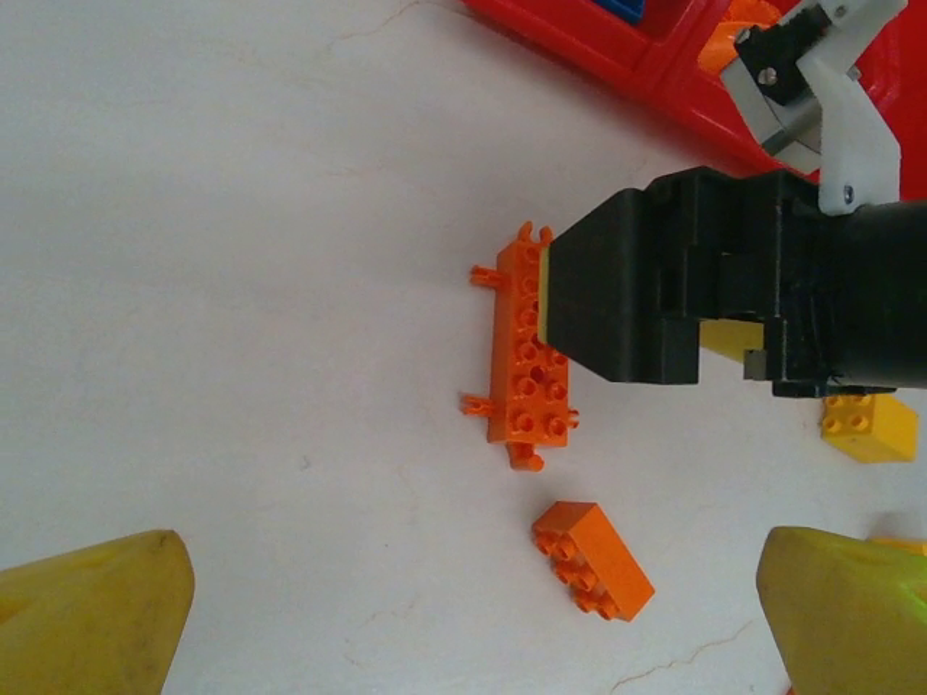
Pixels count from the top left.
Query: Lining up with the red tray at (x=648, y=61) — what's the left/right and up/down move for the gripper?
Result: 0.095 m right, 0.079 m up
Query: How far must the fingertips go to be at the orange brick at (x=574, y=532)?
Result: 0.154 m
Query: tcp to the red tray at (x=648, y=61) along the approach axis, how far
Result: 0.271 m
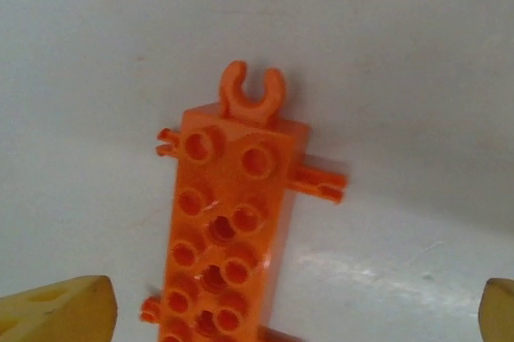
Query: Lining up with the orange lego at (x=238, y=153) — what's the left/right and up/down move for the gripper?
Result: 0.016 m left, 0.024 m up
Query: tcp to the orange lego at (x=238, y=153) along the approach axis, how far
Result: 0.026 m
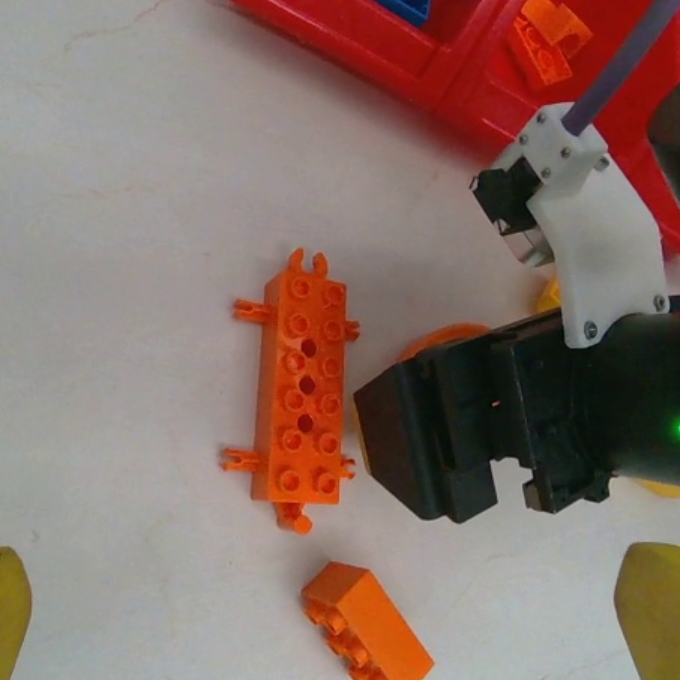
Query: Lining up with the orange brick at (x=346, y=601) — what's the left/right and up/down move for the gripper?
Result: 0.011 m right, 0.105 m down
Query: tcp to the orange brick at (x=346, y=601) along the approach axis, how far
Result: 0.089 m
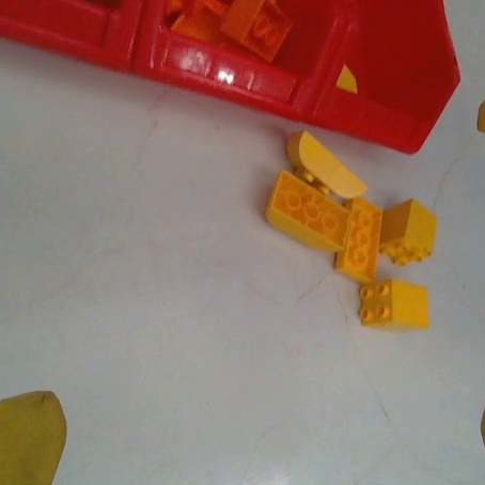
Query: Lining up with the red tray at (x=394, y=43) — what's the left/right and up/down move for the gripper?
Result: 0.112 m right, 0.082 m up
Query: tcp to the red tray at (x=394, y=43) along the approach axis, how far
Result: 0.351 m
